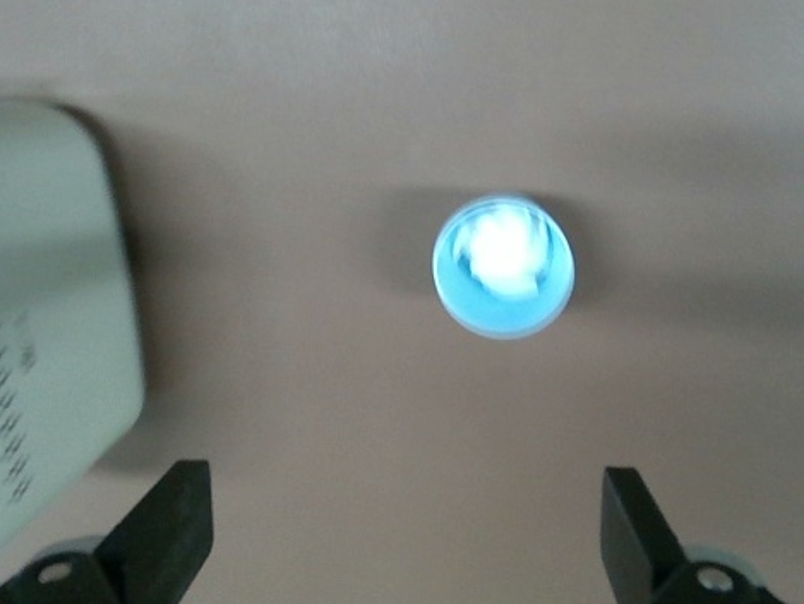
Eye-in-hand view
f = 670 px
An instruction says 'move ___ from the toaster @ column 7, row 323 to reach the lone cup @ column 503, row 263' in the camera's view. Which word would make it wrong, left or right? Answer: left
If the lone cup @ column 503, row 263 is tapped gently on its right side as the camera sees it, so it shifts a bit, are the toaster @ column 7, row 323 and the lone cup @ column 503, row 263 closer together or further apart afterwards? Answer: closer together
